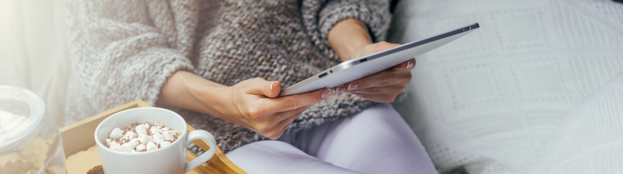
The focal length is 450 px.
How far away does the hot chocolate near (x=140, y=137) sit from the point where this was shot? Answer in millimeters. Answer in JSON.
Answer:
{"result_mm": 461}
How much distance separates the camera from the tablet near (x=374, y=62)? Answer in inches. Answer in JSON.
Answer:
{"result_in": 19.3}
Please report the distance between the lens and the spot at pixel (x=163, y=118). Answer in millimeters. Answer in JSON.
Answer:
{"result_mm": 498}
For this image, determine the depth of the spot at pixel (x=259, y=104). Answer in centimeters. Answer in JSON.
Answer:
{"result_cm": 56.7}
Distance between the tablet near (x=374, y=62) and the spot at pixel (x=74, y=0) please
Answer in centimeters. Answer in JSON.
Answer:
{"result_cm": 45.9}
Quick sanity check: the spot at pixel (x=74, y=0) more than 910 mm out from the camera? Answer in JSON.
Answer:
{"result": false}
